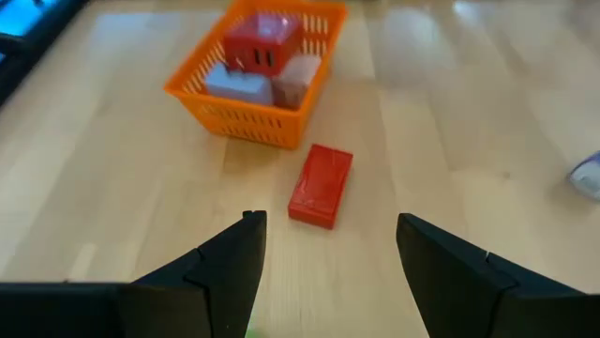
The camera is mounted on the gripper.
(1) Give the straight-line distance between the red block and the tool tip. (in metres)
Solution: 0.119 meters
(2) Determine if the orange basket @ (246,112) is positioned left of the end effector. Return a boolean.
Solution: True
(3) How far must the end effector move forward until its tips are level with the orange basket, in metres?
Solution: 0.133 meters
